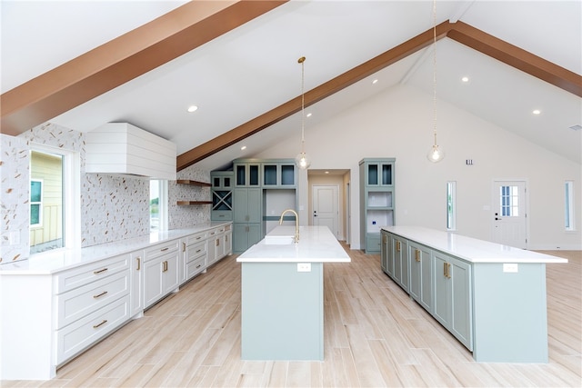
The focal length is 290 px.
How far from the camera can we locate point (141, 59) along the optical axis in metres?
2.23

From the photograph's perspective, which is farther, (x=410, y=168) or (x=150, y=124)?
(x=410, y=168)

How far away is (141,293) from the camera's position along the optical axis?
3.10 m

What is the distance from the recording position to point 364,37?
368 cm

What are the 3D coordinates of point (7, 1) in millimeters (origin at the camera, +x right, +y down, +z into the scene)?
(-1614, -1098, 1624)

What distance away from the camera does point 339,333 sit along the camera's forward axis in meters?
2.74

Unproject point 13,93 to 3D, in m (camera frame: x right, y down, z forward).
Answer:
(-2.08, -0.75, 2.13)

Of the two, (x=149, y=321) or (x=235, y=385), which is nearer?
(x=235, y=385)

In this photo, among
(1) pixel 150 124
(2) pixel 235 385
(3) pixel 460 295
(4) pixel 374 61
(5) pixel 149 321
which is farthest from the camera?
(4) pixel 374 61

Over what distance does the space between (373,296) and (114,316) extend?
297 centimetres

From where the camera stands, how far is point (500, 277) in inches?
89.0

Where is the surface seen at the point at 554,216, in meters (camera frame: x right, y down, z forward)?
(6.49, 0.56, 7.03)

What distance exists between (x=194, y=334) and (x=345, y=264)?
3373 mm

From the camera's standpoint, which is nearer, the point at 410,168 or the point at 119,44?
the point at 119,44

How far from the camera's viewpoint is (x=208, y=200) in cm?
686

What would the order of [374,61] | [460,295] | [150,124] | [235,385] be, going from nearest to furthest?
[235,385], [460,295], [150,124], [374,61]

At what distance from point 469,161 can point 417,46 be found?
3800mm

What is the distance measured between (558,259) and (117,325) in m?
3.86

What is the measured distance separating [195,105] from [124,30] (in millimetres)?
1527

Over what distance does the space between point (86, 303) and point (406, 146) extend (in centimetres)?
698

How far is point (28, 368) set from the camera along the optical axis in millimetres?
2055

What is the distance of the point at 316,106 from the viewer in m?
5.65

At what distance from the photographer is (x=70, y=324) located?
2.20 m
